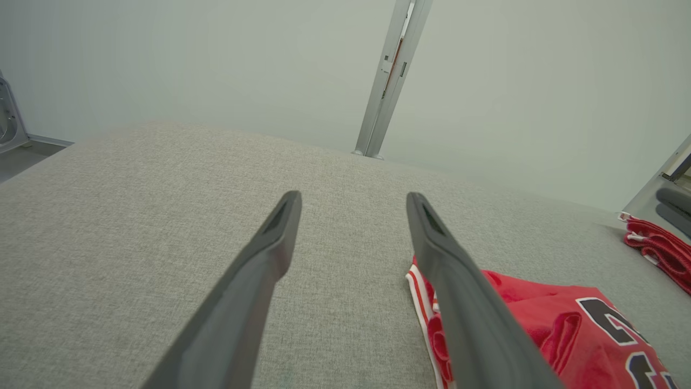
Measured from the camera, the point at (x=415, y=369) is 18 centimeters away.
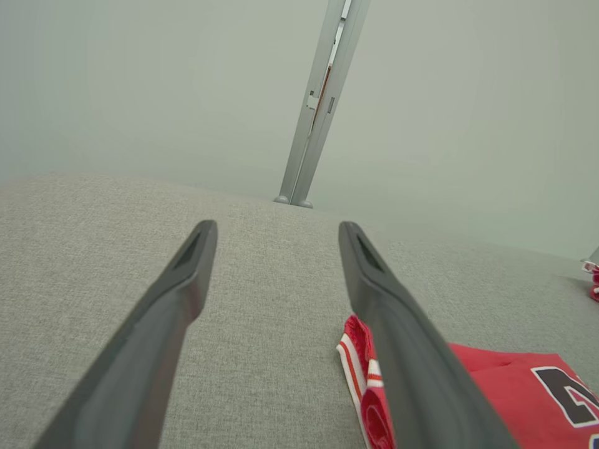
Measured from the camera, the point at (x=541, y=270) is 50 centimeters away.
